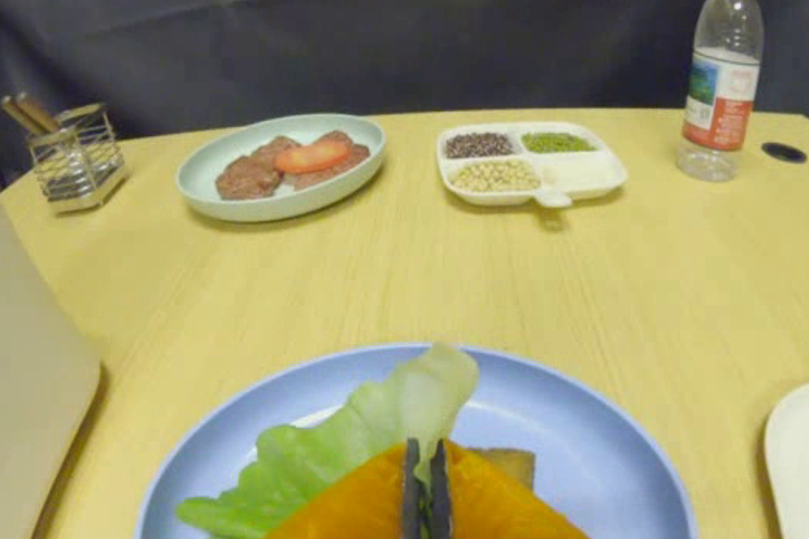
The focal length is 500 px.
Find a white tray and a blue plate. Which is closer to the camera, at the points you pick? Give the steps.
White tray: pixel (580, 174), depth ≈ 41.2 cm
Blue plate: pixel (608, 479), depth ≈ 16.5 cm
Comparison: 16.5 < 41.2
Closer: blue plate
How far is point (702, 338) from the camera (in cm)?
25.1
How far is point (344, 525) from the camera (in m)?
0.091
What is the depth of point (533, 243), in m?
0.345
